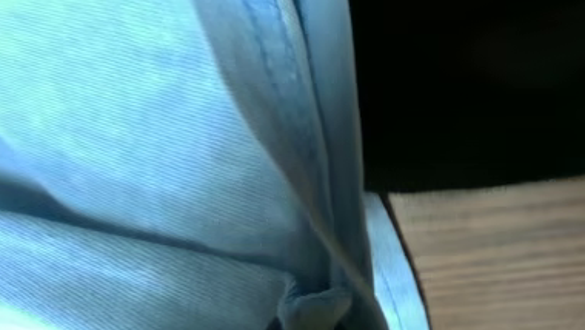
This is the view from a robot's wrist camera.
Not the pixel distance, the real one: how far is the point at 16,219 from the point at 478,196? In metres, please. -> Just about 0.160 metres.
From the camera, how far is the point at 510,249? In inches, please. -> 5.8 inches, roughly.
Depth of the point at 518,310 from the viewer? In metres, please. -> The camera is 0.162 metres from the point at 518,310.
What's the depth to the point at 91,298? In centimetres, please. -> Somewhere near 20.1 centimetres.
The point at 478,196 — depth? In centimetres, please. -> 14.0 centimetres, roughly.
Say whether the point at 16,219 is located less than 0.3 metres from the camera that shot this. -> yes
